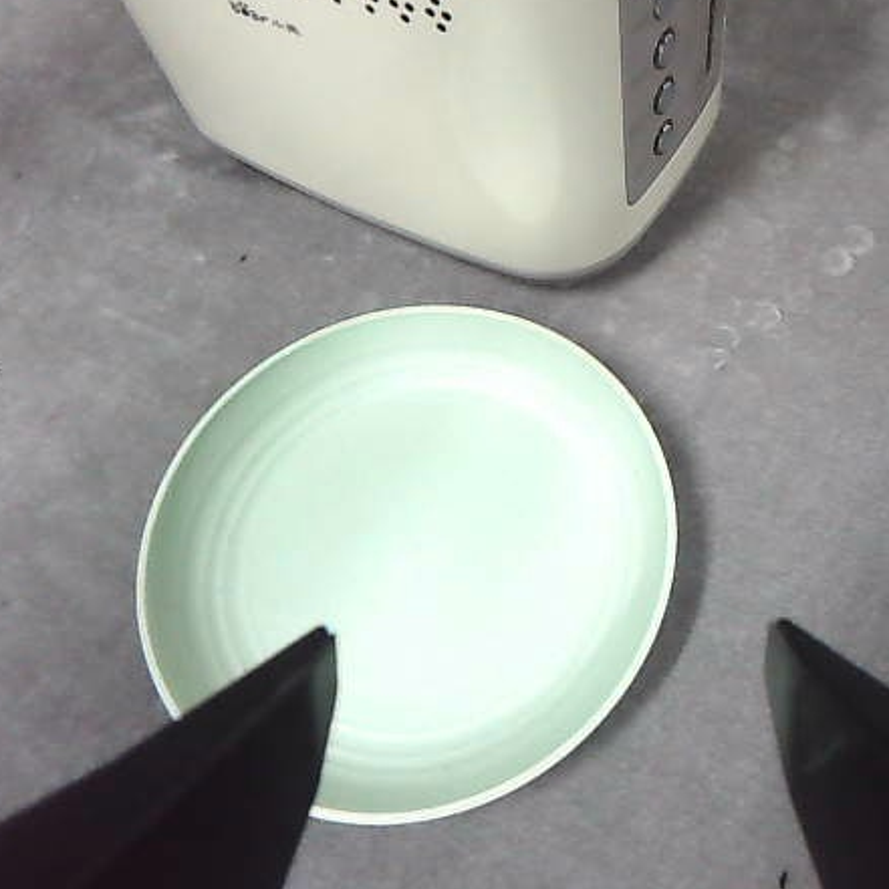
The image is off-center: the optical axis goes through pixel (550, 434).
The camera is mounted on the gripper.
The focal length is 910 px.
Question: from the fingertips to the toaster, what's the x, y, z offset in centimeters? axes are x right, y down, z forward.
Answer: (-1.5, -13.9, 18.4)

